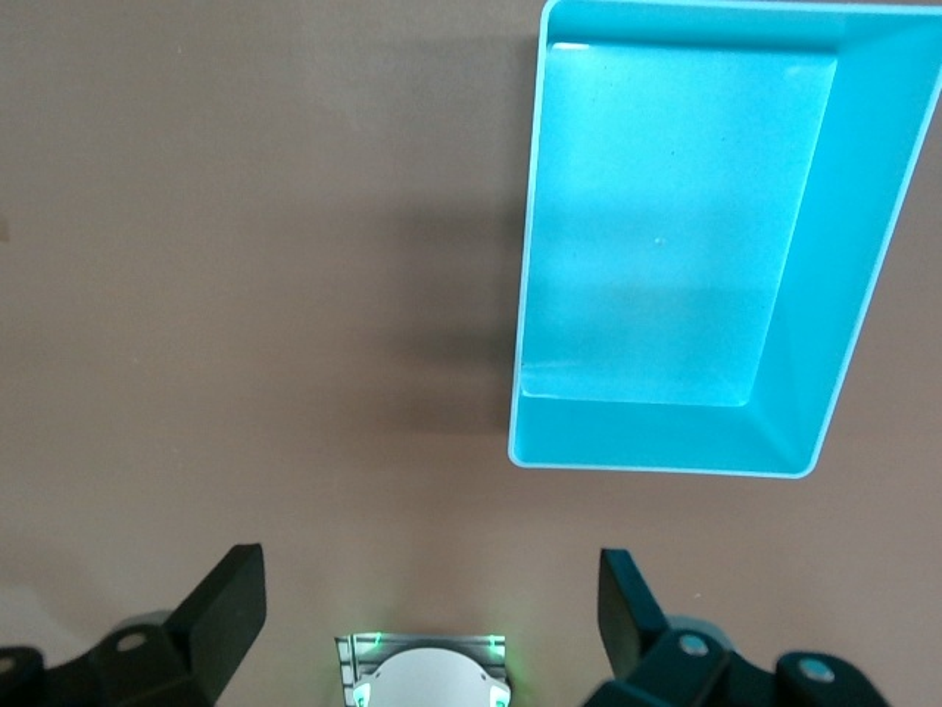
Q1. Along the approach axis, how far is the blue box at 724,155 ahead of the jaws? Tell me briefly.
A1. 30.6 cm more.

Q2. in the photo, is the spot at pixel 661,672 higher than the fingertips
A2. No.

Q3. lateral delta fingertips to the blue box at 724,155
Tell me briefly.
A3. Close to 21.2 cm right.

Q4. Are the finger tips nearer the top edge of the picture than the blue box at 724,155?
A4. No.

